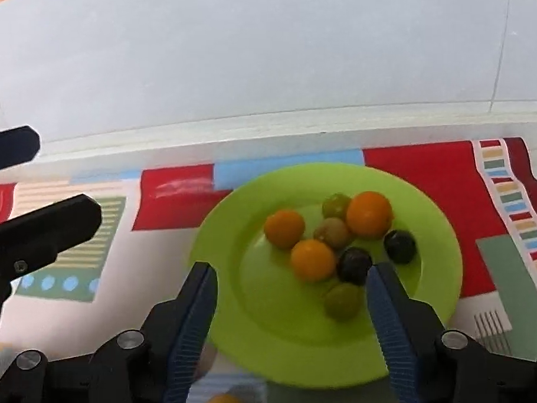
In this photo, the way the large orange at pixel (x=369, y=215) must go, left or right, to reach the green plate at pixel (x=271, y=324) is left.
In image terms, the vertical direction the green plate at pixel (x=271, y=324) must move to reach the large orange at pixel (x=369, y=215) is up.
